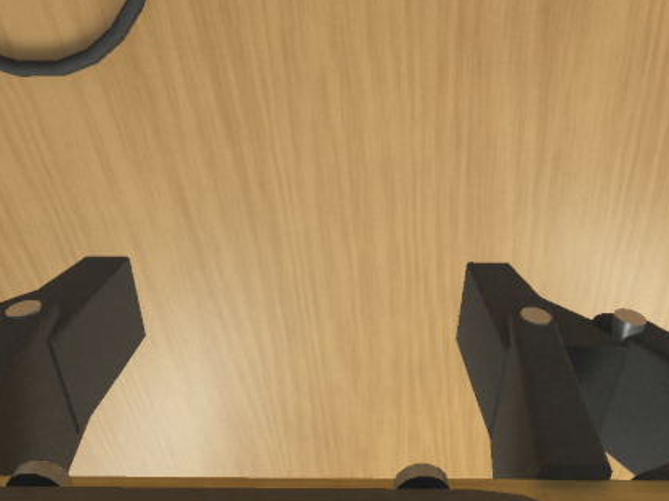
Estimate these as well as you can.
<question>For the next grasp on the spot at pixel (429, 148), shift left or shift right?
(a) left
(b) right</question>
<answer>(b)</answer>
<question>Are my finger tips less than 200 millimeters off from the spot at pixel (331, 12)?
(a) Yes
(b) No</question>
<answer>(a)</answer>
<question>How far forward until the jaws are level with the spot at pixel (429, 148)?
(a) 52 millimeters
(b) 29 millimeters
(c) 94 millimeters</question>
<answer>(c)</answer>
